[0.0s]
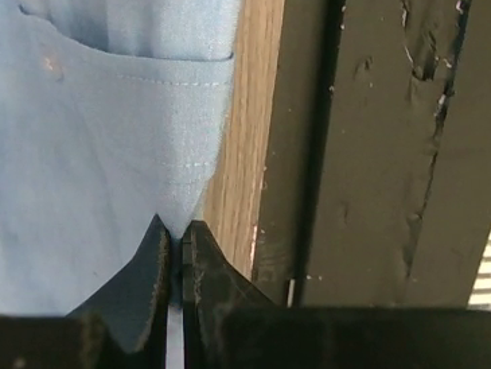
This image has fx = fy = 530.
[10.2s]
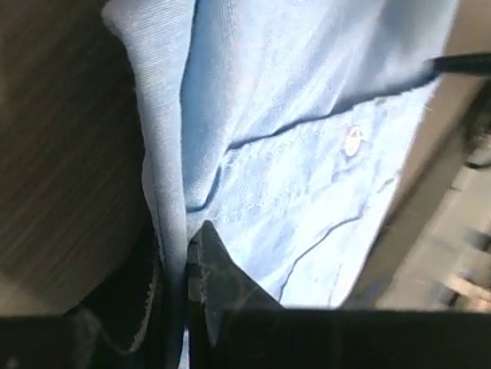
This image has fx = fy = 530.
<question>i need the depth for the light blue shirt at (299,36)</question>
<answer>185 millimeters</answer>
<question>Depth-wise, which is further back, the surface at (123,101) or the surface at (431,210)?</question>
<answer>The surface at (431,210)</answer>
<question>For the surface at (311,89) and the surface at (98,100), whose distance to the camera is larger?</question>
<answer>The surface at (311,89)</answer>
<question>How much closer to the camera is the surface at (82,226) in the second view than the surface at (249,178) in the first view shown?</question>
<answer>113 millimeters</answer>
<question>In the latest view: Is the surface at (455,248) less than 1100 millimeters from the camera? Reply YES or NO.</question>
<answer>YES</answer>
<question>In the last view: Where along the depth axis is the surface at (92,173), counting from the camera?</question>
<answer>150 millimeters</answer>
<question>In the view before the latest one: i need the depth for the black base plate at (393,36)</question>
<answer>253 millimeters</answer>
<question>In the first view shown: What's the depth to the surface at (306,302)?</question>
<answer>309 millimeters</answer>
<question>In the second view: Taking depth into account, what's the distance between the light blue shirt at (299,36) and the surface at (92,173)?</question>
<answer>87 millimeters</answer>
